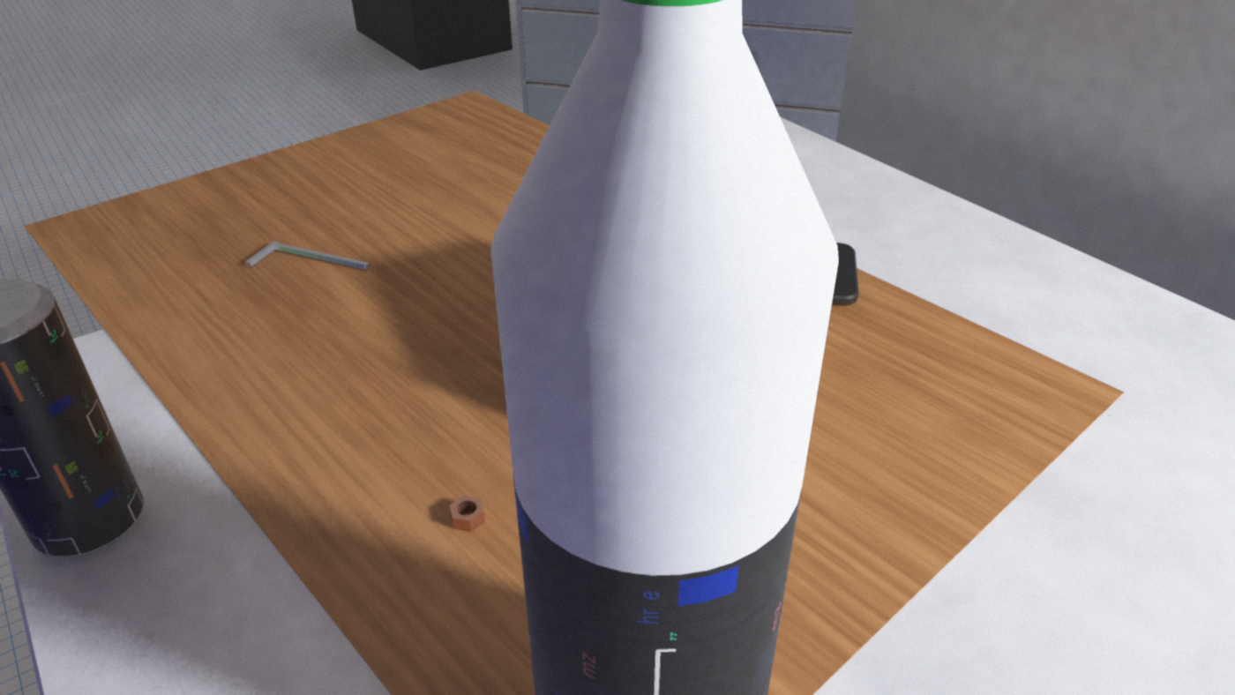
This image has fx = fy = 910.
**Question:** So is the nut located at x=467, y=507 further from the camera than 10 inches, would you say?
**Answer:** Yes

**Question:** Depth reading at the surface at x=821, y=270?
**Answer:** 8.4 inches

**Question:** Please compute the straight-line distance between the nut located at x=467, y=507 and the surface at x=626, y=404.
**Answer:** 11.1 inches

